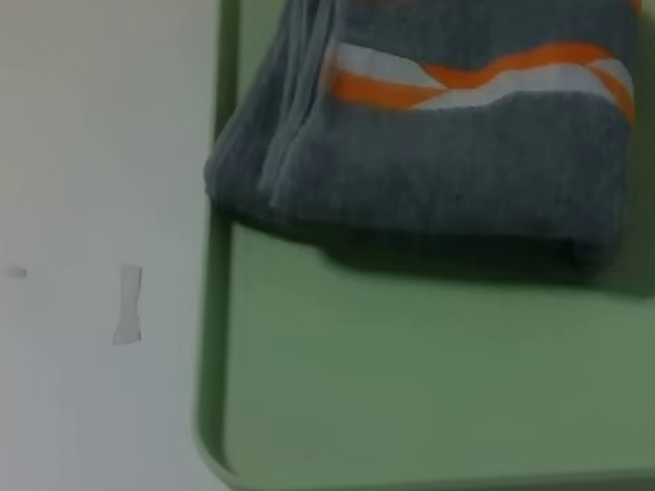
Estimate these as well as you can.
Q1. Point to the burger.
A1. I can't see the burger here.

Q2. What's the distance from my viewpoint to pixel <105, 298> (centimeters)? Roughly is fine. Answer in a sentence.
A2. That's 48cm.

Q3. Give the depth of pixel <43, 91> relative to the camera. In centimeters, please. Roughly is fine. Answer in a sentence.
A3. Pixel <43, 91> sits about 57cm away.

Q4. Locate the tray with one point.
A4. <549, 397>

